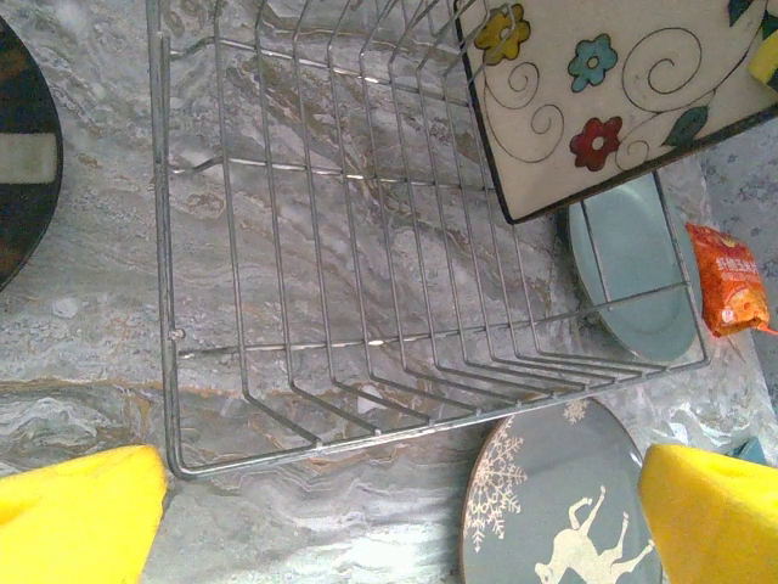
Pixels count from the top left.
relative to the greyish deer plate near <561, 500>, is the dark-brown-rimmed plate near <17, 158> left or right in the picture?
left
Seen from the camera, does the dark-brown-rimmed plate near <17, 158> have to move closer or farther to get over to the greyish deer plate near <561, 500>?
farther
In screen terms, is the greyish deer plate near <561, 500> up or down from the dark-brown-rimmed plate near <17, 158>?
down
